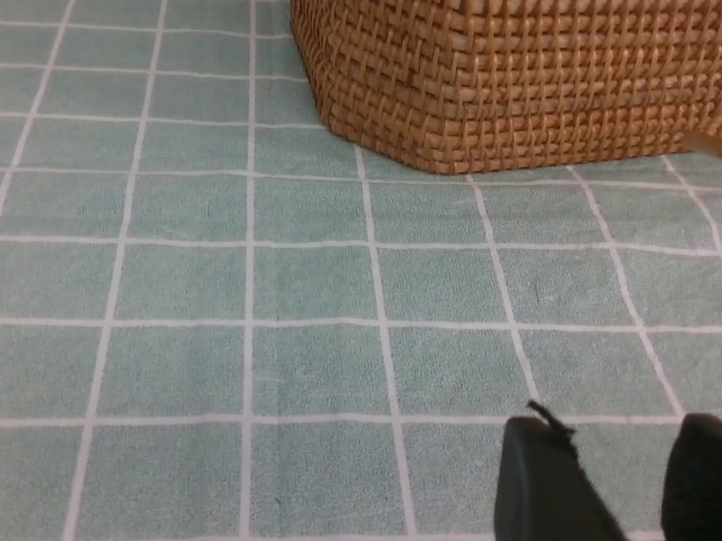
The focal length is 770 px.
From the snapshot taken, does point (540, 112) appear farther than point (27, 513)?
Yes

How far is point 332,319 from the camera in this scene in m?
0.269

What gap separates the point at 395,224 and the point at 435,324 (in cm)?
5.3

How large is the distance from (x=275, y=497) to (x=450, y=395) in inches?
2.66

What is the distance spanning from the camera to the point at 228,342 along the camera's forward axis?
25.6 centimetres

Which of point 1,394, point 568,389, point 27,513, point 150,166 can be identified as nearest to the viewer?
point 27,513

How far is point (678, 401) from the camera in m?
0.264

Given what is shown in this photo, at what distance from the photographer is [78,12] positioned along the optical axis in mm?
398

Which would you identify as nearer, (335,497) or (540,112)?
(335,497)

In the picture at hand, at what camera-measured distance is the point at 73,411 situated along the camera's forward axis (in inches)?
9.05

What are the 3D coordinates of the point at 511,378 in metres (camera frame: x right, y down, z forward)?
(0.050, 0.036, 0.261)

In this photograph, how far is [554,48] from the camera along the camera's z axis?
303mm

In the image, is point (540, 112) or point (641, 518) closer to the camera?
point (641, 518)

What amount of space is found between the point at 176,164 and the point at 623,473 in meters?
0.206

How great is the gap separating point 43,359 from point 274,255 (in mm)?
90

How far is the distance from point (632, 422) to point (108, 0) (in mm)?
335

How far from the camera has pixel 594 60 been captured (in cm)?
31.1

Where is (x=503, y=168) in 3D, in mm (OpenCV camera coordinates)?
(61, -44, 338)

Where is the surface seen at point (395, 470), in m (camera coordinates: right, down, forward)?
(0.010, 0.060, 0.231)

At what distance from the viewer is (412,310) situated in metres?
0.277

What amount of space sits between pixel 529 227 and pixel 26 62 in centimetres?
24.5

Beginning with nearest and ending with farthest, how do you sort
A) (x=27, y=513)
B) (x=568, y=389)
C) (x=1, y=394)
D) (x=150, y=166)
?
(x=27, y=513) < (x=1, y=394) < (x=568, y=389) < (x=150, y=166)

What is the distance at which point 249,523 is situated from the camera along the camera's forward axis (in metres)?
0.213
